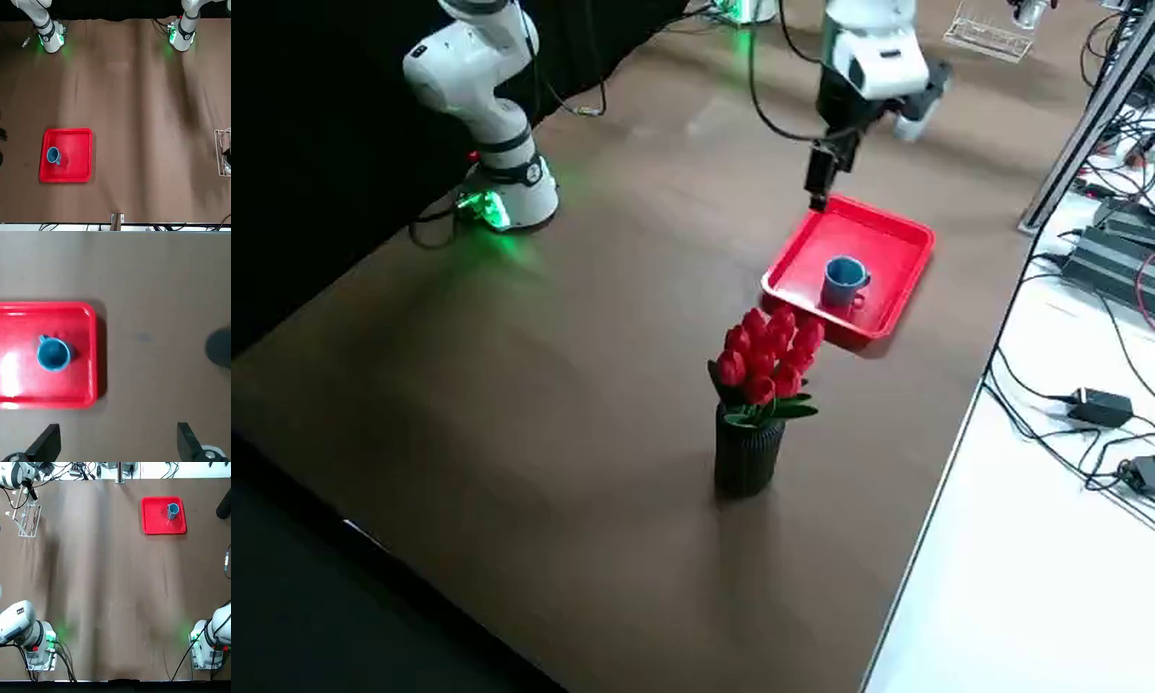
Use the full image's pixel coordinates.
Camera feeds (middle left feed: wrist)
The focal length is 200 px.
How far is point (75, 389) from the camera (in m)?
0.528
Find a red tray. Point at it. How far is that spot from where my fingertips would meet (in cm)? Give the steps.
Where the fingertips would meet: at (120, 424), depth: about 15.6 cm
Red tray: at (23, 329), depth: about 51.1 cm
Forward = object depth - fingertip depth = 51.1 - 15.6 = 35.5 cm
Right of the fingertips: about -27.0 cm
Down from the fingertips: about -12.1 cm
Total distance = sqrt(forward^2 + right^2 + down^2) = sqrt(35.5^2 + (-27.0)^2 + (-12.1)^2) = 46.2 cm
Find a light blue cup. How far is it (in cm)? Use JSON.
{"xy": [53, 355], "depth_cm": 50.7}
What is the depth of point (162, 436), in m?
0.545
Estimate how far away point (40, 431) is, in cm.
54.5
